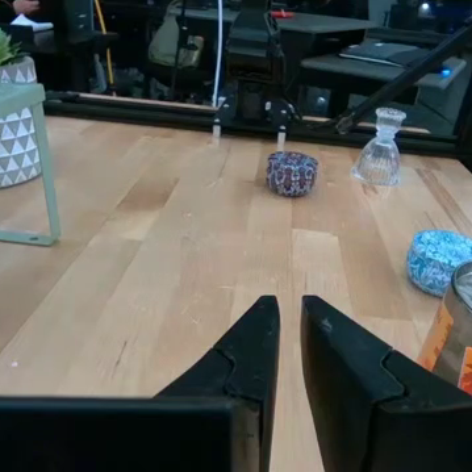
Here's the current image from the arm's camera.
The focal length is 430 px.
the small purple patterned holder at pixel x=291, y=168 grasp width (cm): 5.9
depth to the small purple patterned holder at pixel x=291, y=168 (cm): 50.7
